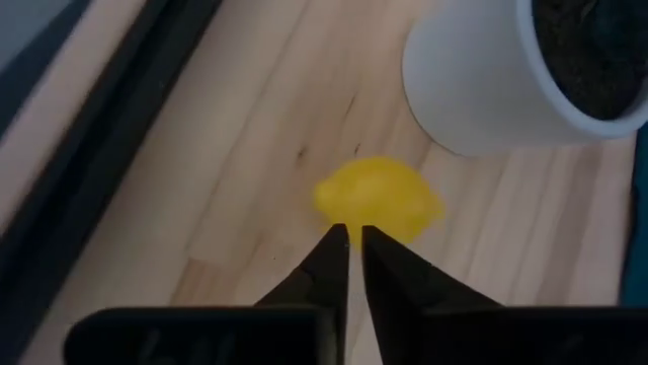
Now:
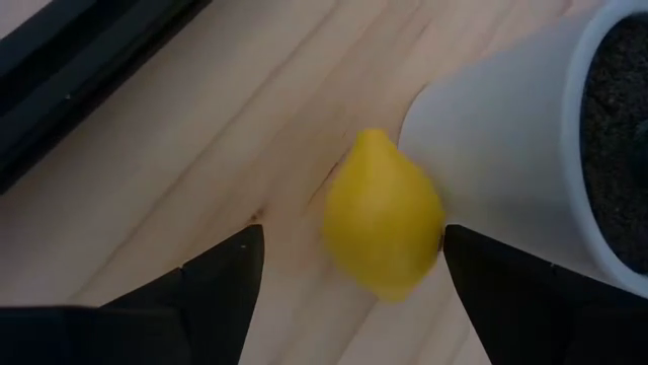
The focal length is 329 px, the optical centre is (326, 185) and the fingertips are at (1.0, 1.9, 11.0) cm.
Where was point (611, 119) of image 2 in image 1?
[559, 15]
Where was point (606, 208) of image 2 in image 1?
[571, 81]
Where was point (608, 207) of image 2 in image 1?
[571, 80]
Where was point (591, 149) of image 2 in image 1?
[549, 41]
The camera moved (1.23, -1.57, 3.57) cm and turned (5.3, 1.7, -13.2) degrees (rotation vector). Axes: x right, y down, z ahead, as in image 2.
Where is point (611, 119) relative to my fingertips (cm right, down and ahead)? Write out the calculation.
Same point in image 1: (559, 15)
Lens distortion: small
Without the rotation = (559, 15) rotated by (-5.3, -1.7, 13.2) degrees = (564, 107)
Disparity in x = 564 - 611 = -47 px
Pixels from centre = 564 - 326 = 238 px
Depth = (focal length · move right - pixels from centre · move ahead) / disparity = (329 · 1.23 - 238 · 3.57) / (-47) = (404.67 - 849.66) / (-47) = -444.99 / (-47) = 9.5 cm
Right of the camera = (x - centre x) · depth / focal length = (611 - 326) · 9.5 / 329 = 8.2 cm
Down from the camera = (y - centre y) · depth / focal length = (119 - 185) · 9.5 / 329 = -1.9 cm
From the fingertips = (right, down, depth) - fingertips = (8.2, -1.9, 9.5) - (1.0, 1.9, 11.0) = (7.2, -3.8, -1.5) cm
Would closing now pinch that exact spot? no
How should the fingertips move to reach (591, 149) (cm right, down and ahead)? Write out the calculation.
Same point in image 1: (549, 41)
Lens distortion: small
Without the rotation = (549, 41) rotated by (-5.3, -1.7, 13.2) degrees = (551, 128)
Disparity in x = 551 - 591 = -40 px
Pixels from centre = 551 - 326 = 225 px
Depth = (focal length · move right - pixels from centre · move ahead) / disparity = (329 · 1.23 - 225 · 3.57) / (-40) = (404.67 - 803.25) / (-40) = -398.58 / (-40) = 10.0 cm
Right of the camera ≈ 8.2 cm
Down from the camera ≈ -1.1 cm
From the fingertips = (right, down, depth) - fingertips = (8.2, -1.1, 10.0) - (1.0, 1.9, 11.0) = (7.2, -3.0, -1.0) cm
Would closing now pinch that exact spot? no
